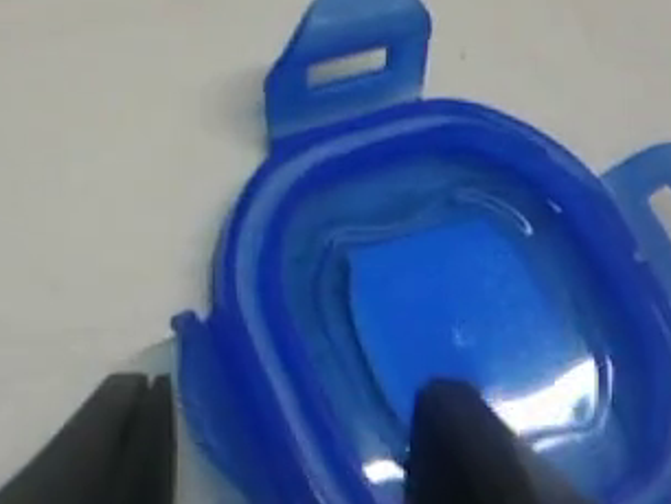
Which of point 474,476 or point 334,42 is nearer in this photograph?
point 474,476

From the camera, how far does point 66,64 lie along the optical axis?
181mm

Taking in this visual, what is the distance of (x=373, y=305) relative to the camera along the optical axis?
17.8 centimetres

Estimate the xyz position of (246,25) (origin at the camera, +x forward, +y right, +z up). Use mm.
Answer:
(199, -17, 42)

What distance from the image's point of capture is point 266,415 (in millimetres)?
160

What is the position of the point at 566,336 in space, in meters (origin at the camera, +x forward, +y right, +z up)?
(0.190, 0.040, -0.015)

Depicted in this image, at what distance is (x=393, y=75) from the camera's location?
0.633ft

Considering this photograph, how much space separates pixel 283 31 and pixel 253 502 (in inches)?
3.50

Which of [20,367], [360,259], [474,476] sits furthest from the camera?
[360,259]

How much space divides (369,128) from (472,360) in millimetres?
44

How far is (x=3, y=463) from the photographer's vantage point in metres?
0.150

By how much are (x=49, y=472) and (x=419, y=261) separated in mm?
101

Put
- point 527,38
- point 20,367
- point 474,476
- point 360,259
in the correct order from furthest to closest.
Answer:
point 527,38
point 360,259
point 20,367
point 474,476

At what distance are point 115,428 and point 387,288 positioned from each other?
8.3cm

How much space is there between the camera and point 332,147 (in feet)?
0.603

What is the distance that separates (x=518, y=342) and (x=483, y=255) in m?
0.017

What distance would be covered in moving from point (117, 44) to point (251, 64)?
24 millimetres

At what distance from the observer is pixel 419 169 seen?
19.4 cm

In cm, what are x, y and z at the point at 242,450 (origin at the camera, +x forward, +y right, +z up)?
(16.0, -1.4, -2.9)

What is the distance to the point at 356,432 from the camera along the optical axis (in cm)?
16.7

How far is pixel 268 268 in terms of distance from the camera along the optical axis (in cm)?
17.0

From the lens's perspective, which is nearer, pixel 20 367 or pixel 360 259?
pixel 20 367

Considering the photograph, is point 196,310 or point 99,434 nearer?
point 99,434
